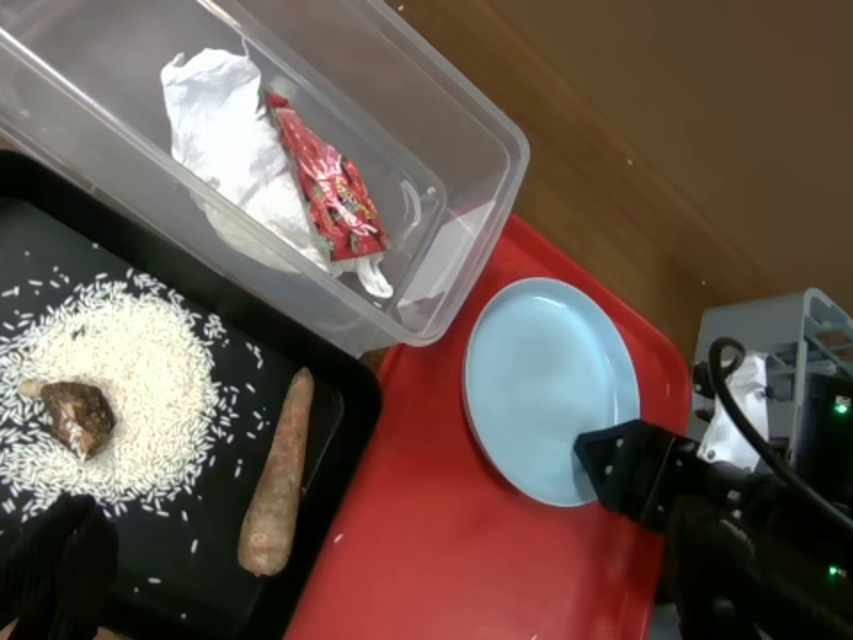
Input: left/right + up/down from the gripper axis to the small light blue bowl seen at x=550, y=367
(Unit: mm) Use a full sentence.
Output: The sideways and vertical offset from the gripper's axis to the small light blue bowl seen at x=550, y=367 is 135 millimeters to the right and 177 millimeters down.
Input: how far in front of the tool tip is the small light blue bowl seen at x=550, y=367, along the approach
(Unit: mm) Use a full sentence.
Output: The forward distance from the fingertips along the approach axis to the small light blue bowl is 351 millimeters.
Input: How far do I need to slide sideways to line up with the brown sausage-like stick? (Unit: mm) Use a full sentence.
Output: The lateral shift required before the jaws line up with the brown sausage-like stick is 67 millimeters to the left.
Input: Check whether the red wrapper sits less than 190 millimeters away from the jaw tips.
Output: no
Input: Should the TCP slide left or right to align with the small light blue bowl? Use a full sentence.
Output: Aligning the TCP with the small light blue bowl requires a shift to the right.
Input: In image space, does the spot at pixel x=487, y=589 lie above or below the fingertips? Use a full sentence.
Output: The spot at pixel x=487, y=589 appears below the fingertips in the image.
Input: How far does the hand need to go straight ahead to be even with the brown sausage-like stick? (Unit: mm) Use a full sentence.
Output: Along where the gripper points, the separation between its tips and the brown sausage-like stick is 178 millimeters.
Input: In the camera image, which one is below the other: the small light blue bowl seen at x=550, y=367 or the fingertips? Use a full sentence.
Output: The fingertips appear below the small light blue bowl seen at x=550, y=367 in the camera image.
